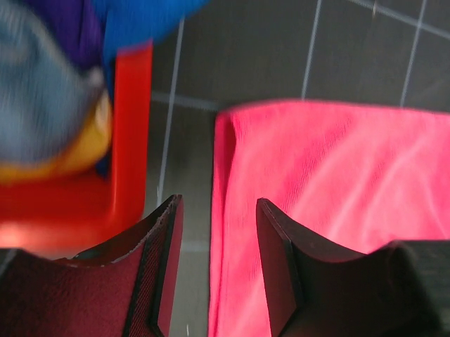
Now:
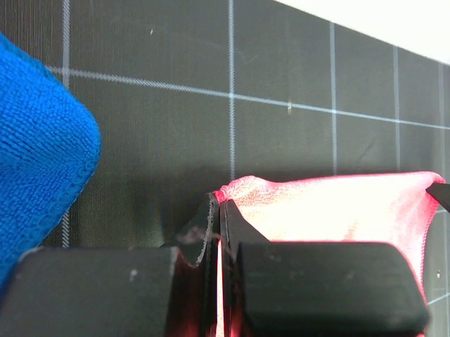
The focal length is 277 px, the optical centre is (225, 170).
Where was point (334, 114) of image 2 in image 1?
[418, 30]
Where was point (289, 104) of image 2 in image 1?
[374, 7]
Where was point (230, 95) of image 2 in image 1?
out of view
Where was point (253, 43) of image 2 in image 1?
out of view
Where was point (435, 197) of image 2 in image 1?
out of view
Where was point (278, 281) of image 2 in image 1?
on the gripper
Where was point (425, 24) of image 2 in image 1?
out of view
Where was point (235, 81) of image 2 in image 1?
out of view
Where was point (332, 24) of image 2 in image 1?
out of view
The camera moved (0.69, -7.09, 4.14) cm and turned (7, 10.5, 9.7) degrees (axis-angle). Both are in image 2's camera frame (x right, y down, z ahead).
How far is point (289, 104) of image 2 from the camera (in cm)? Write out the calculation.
Same point in image 1: (374, 7)
Lens distortion: small
Corrected for the turn = (374, 7) rotated by (-7, -10.5, -9.7) degrees = (285, 43)
Parallax in y = 43 - 104 = -61 px
Pixels from centre = 43 - 170 = -127 px
Depth = (focal length * move down - pixels from centre * move ahead) / parallax = (277 * (-7.09) - (-127) * 4.14) / (-61) = (-1963.93 - (-525.78)) / (-61) = -1438.15 / (-61) = 23.6 cm
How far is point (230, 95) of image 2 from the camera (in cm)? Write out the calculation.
Same point in image 1: out of view, so can't triangulate
Estimated depth ≈ 19.9 cm
